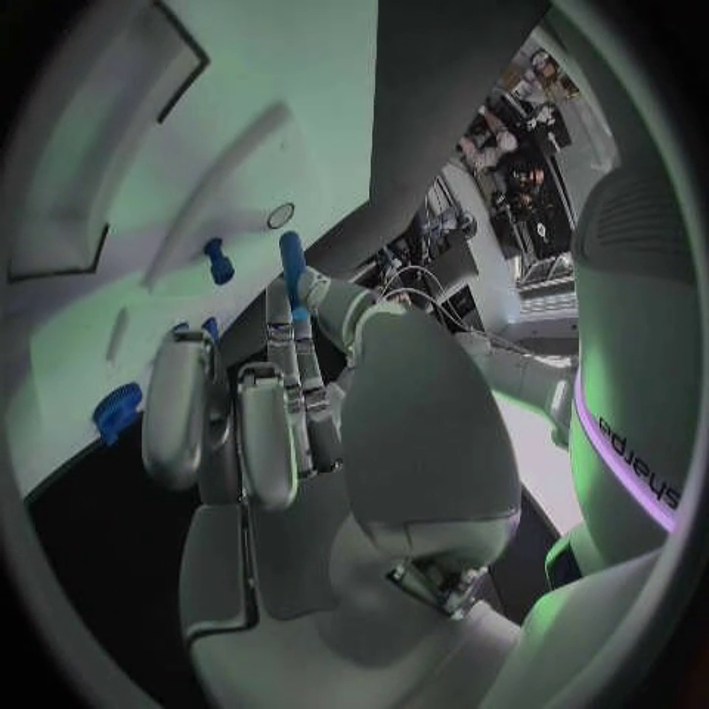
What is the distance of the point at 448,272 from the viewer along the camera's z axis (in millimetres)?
1387

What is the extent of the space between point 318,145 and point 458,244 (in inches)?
63.54

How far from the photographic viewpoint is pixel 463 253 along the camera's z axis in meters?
1.319

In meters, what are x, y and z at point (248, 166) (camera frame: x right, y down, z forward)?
(-0.048, -0.072, 0.072)

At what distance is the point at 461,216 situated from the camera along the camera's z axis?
48.56 inches

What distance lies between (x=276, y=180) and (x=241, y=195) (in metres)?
0.024

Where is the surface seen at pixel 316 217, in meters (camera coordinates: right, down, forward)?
(-0.031, -0.105, 0.172)

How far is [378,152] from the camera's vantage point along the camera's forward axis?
0.454 ft

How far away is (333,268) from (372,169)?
238 mm

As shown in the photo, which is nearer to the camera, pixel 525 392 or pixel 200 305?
pixel 200 305

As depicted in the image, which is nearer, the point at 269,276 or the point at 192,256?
the point at 192,256

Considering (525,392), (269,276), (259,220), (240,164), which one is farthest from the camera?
(525,392)

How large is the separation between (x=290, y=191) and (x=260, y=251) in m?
0.055

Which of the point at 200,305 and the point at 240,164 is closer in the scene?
the point at 240,164

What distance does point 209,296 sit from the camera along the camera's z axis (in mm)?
143

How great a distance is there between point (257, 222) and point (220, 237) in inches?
1.07

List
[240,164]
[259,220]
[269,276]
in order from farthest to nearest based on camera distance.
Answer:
1. [269,276]
2. [259,220]
3. [240,164]

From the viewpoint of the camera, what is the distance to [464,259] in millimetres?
1324

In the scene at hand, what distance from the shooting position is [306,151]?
0.092 metres

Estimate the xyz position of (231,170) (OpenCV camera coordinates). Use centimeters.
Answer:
(-5.4, -6.7, 6.6)

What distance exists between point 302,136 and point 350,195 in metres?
0.107

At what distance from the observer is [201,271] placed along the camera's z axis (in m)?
0.108

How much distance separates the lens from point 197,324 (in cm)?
15.6
